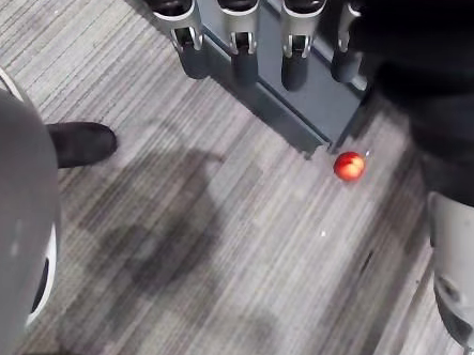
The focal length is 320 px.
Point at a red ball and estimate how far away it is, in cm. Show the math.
Pixel: (349, 166)
Edge pixels: (334, 166), (365, 166)
Size in the image = 365 − 334 = 31 px
Actual size ≈ 6.4 cm
Depth = focal length × actual size / size in the image = 320 × 6.4 / 31 = 66.1 cm
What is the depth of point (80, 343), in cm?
51.8
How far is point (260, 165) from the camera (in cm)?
64.2
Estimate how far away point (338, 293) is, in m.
0.695
